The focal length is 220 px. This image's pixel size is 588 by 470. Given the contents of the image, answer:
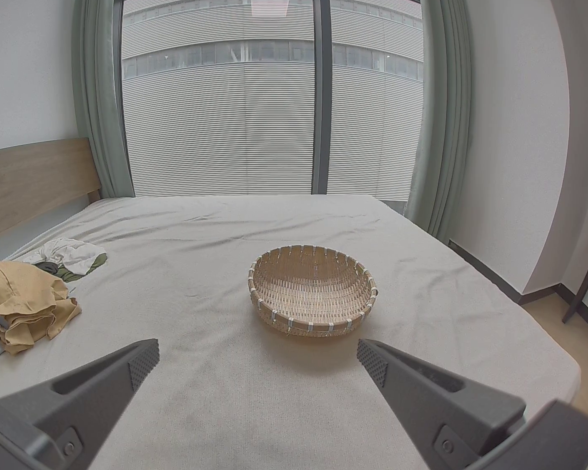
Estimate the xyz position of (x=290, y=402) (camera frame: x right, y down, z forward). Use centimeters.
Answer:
(0.3, 25.0, 27.5)

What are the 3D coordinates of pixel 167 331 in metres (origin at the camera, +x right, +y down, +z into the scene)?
(-0.251, 0.200, 0.367)

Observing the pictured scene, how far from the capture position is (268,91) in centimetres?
125.7

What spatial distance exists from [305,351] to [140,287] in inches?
17.52

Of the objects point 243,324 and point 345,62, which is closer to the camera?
point 243,324

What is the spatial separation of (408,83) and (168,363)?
184.8cm

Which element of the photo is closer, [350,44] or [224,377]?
[224,377]

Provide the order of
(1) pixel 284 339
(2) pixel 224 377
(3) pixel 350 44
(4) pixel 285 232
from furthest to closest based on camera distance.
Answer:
(3) pixel 350 44, (4) pixel 285 232, (1) pixel 284 339, (2) pixel 224 377

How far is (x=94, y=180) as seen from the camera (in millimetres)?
1103

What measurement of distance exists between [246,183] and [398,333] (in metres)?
1.312

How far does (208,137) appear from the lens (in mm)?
1304

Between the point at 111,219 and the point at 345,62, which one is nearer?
the point at 111,219

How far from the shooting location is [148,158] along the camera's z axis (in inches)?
50.07

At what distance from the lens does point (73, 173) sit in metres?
0.897

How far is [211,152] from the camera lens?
1.344 meters

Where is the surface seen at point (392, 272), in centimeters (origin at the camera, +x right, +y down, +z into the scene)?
(29.3, 10.9, 62.0)

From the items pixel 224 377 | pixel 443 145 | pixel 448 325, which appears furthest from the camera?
pixel 443 145

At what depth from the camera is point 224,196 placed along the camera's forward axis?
1295 mm

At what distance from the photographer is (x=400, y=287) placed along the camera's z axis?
0.556m

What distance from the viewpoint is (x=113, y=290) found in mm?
444

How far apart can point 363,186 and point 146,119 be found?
5.254 feet

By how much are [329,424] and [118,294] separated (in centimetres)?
55.1

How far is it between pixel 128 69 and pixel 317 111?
137.9 cm
